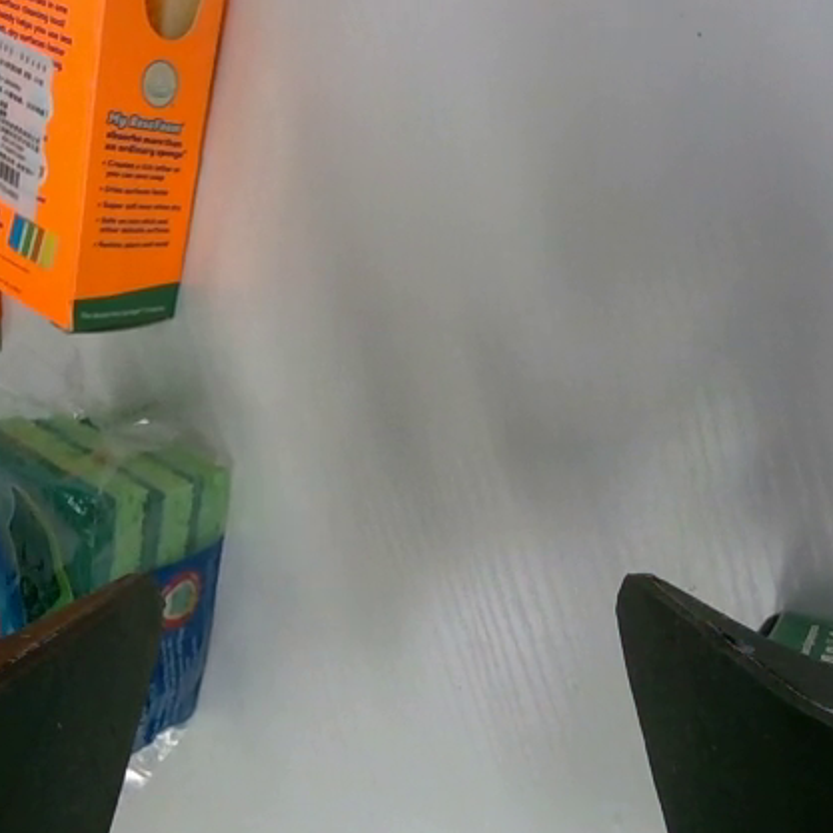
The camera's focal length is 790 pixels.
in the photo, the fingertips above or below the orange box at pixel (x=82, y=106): below
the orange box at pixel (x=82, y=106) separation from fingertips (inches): 7.0
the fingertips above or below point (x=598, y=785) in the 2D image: above
